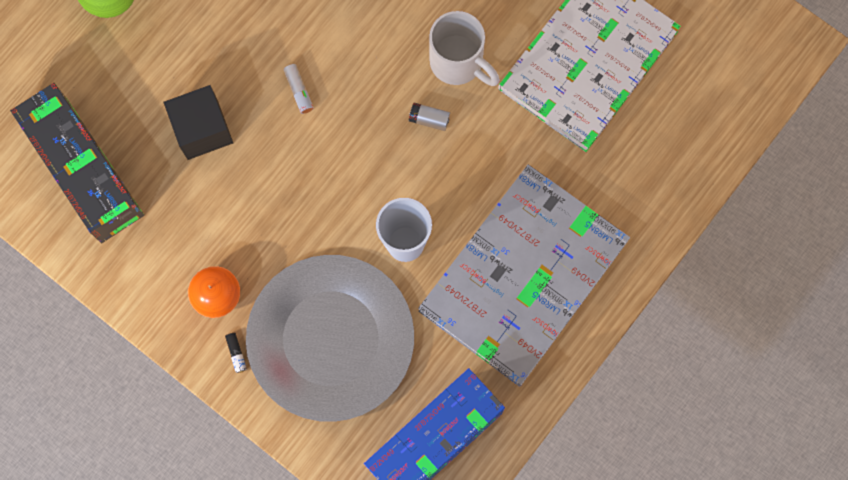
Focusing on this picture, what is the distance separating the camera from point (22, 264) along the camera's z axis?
2.641m

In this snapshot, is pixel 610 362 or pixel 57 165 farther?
pixel 610 362

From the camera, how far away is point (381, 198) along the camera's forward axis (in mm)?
1859

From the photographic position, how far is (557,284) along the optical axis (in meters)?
1.808

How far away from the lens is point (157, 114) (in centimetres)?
188.5

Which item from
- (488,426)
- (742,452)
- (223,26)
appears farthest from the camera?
(742,452)

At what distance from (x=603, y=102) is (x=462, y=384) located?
1.399 ft

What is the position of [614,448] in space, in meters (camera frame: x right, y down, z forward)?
(0.342, 0.374, 2.561)

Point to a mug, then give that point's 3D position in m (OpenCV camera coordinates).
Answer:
(459, 50), at (0.047, -0.252, 1.897)

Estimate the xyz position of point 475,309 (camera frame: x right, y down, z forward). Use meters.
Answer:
(0.065, 0.088, 1.802)

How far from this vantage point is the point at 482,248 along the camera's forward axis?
5.966ft

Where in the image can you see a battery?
(235,352)

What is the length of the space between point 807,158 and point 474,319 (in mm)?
1121

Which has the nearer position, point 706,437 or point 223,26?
point 223,26

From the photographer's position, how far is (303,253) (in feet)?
6.049

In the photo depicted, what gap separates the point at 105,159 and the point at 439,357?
0.493m

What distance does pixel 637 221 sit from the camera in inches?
72.82

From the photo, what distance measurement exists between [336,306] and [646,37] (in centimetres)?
54.0

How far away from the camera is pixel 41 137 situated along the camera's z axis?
1810mm
